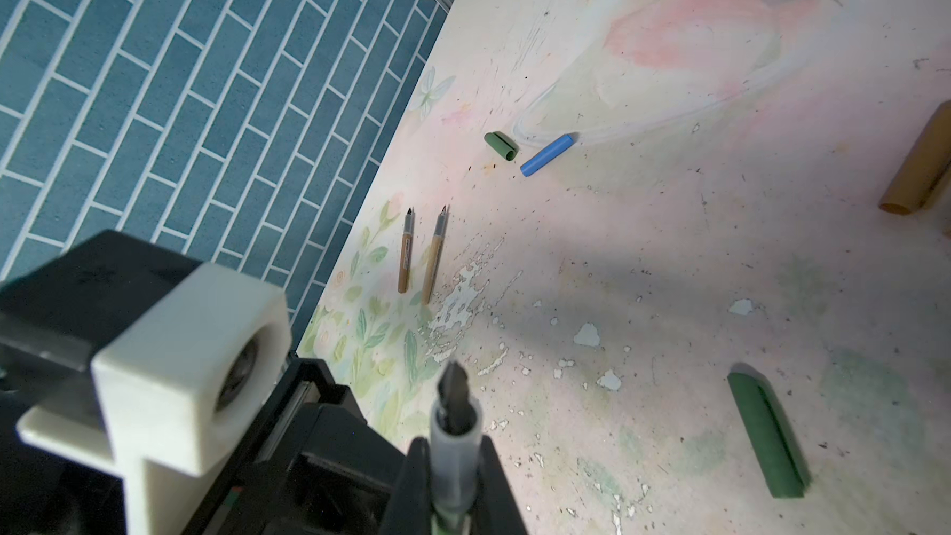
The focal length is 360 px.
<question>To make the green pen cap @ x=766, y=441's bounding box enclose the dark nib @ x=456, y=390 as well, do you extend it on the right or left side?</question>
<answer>Left</answer>
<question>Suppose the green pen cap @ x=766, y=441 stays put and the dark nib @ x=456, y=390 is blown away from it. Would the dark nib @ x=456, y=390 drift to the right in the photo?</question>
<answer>No</answer>
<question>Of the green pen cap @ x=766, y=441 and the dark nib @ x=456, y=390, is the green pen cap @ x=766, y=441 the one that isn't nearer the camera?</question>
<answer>Yes</answer>
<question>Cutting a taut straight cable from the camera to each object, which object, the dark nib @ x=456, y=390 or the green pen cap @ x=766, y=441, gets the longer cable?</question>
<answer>The green pen cap</answer>
